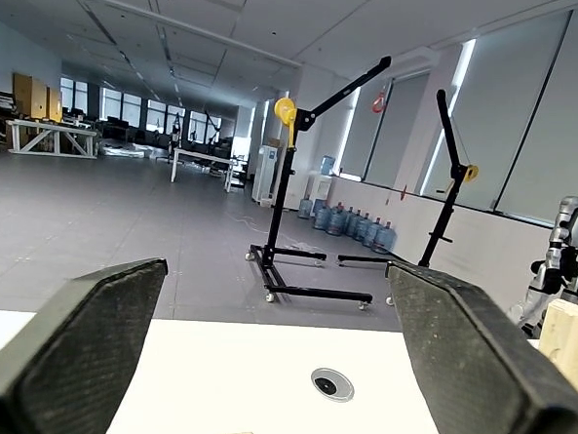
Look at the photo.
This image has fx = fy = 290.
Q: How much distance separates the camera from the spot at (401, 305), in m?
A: 0.088 m.
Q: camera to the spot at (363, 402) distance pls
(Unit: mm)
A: 358 mm.
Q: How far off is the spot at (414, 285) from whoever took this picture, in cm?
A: 8.1 cm.
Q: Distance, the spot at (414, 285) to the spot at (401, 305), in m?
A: 0.011 m.
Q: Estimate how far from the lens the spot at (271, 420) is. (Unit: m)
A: 0.300 m.
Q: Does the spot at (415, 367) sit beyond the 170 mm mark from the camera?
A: No.
